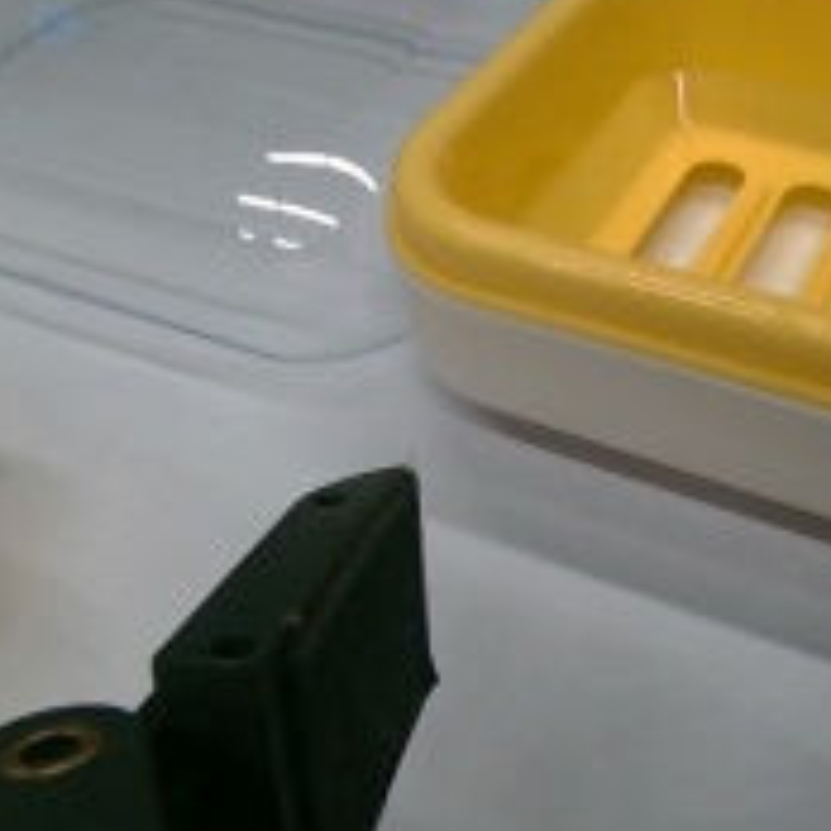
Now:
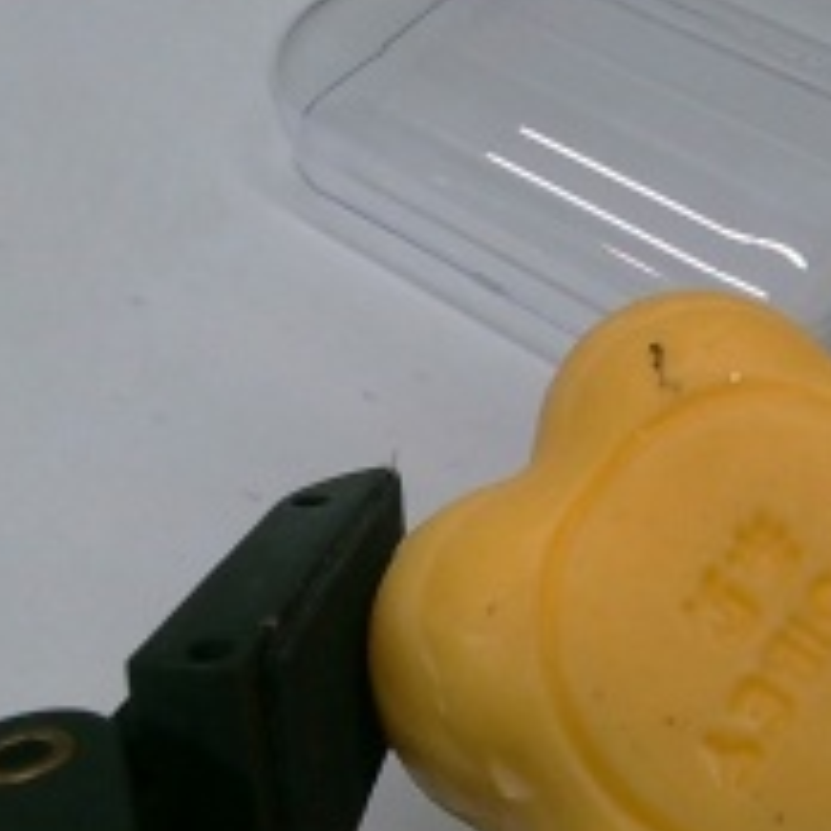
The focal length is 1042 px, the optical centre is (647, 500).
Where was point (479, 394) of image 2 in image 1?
[31, 395]
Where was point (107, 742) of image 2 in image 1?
on the gripper
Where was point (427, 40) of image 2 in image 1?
[3, 81]
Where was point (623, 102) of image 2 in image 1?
[216, 105]
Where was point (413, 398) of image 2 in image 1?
out of view
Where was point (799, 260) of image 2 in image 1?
hidden
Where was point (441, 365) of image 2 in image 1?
out of view
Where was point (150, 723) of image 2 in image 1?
on the gripper
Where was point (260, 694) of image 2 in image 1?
on the gripper
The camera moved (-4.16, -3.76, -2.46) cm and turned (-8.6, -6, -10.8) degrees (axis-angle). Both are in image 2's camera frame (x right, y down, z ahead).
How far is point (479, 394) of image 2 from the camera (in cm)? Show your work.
In image 1: (31, 395)
Lens distortion: small
Without the rotation = (31, 395) rotated by (8.6, 6, 10.8) degrees = (196, 141)
Shift in x = 196 - 479 = -283 px
Pixels from centre = 196 - 647 = -451 px
Depth = (focal length * move right - pixels from centre * move ahead) / shift = (1042 * (-4.16) - (-451) * (-2.46)) / (-283) = (-4334.72 - 1109.46) / (-283) = -5444.18 / (-283) = 19.2 cm
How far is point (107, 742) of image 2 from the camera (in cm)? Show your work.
In image 1: it moves with the camera, so can't triangulate
Estimated depth ≈ 6.5 cm
